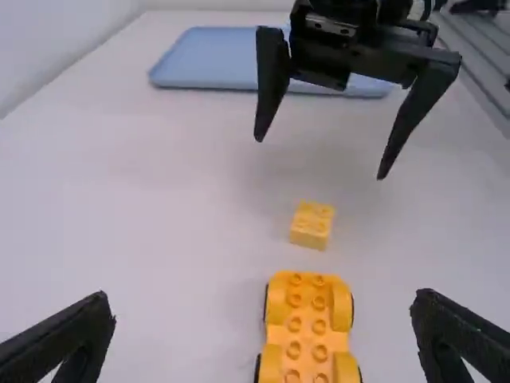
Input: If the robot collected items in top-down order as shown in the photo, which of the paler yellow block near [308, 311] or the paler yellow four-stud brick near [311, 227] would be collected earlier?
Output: The paler yellow four-stud brick.
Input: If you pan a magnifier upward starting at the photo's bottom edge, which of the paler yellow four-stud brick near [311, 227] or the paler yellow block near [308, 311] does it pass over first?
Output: The paler yellow block.
